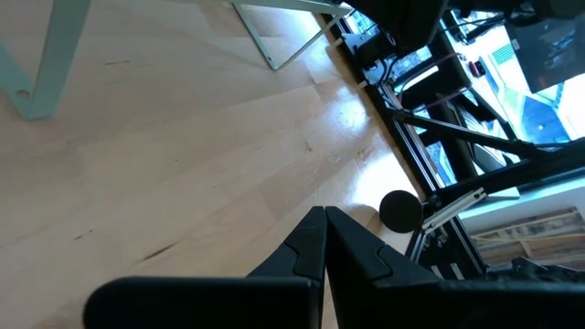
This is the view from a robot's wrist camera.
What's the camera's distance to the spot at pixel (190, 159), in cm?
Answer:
28
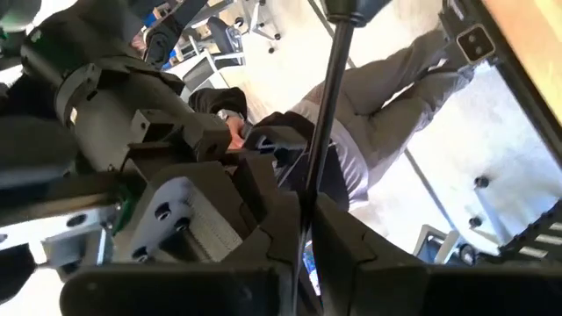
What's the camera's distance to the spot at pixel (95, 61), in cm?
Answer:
15
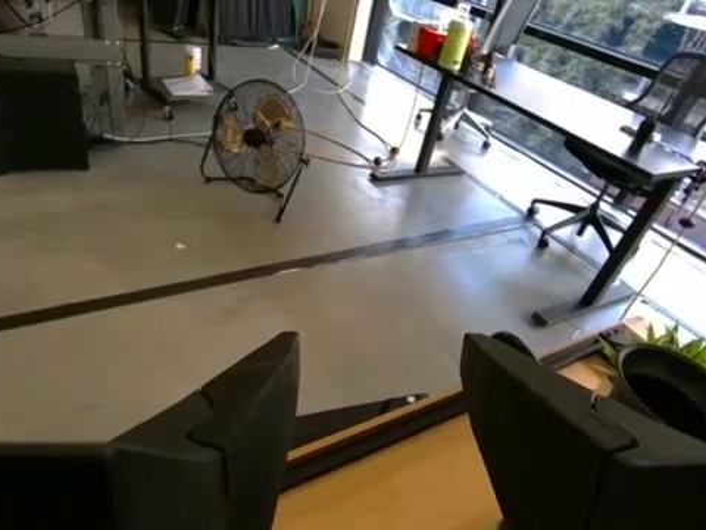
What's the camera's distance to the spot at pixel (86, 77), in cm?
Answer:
262
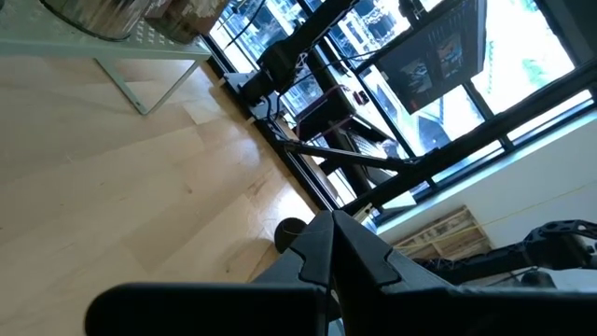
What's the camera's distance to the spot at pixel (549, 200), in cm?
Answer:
280
